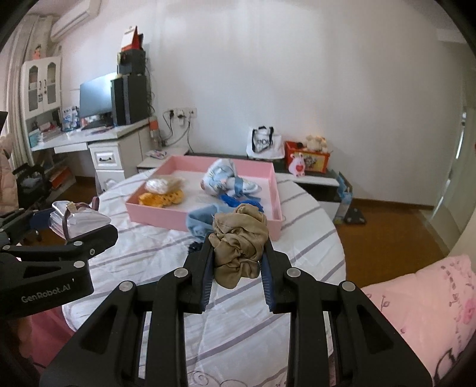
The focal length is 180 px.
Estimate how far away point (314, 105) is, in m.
1.40
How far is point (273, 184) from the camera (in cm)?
40.7
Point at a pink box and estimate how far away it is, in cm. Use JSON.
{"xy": [189, 167], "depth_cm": 49.3}
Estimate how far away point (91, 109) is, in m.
1.34
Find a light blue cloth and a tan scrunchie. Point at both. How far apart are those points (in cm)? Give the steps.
Light blue cloth: at (199, 221), depth: about 25.7 cm
Tan scrunchie: at (238, 239), depth: about 10.1 cm
Gap in the image plane: about 5.6 cm
Depth gap = 25.7 - 10.1 = 15.6 cm
Total distance = sqrt(gap in the image plane^2 + depth gap^2) = sqrt(5.6^2 + 15.6^2) = 16.6 cm
